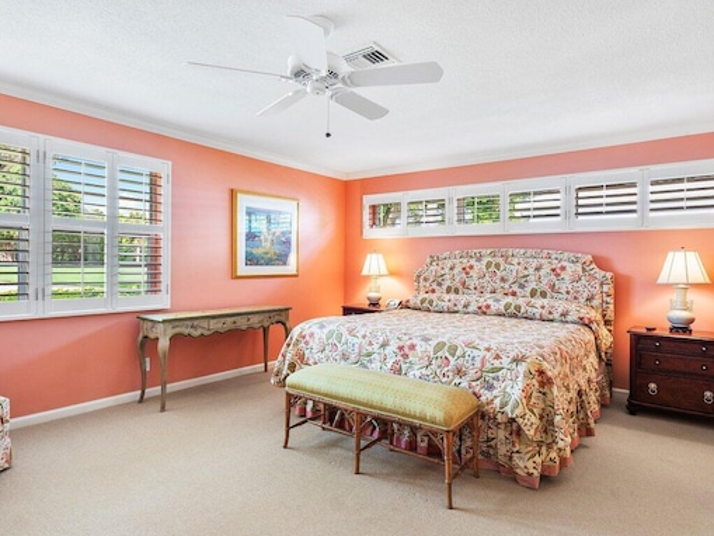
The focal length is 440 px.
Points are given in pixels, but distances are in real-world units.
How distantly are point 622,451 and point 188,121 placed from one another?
4495mm

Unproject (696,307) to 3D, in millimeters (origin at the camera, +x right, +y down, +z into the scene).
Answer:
(3082, 363, 3870)

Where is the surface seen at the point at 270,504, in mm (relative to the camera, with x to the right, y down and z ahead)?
(-471, 1285, 2371)

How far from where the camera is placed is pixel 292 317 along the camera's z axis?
5.65m

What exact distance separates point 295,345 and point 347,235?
3067mm

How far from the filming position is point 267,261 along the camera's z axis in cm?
533

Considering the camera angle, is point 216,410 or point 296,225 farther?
point 296,225

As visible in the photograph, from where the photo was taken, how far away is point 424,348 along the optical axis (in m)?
2.94

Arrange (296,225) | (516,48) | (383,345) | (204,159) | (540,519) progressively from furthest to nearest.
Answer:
1. (296,225)
2. (204,159)
3. (383,345)
4. (516,48)
5. (540,519)

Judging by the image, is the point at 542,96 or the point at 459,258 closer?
the point at 542,96

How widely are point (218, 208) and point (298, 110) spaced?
1607 mm

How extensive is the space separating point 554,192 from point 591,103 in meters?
1.30

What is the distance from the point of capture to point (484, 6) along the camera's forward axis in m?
2.22

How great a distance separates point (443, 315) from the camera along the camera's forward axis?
4.35 m

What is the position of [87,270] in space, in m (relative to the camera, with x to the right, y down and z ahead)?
(-2.29, 0.02, 3.78)

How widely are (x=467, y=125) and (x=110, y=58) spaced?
115 inches

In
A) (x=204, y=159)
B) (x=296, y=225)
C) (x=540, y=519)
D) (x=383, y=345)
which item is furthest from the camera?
(x=296, y=225)

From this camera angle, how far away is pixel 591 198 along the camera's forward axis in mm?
4412

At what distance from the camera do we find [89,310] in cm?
379

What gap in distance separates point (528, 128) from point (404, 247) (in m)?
2.23

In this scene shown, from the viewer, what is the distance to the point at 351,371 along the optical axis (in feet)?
9.71

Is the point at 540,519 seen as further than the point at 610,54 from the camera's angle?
No

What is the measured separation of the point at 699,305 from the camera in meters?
3.86
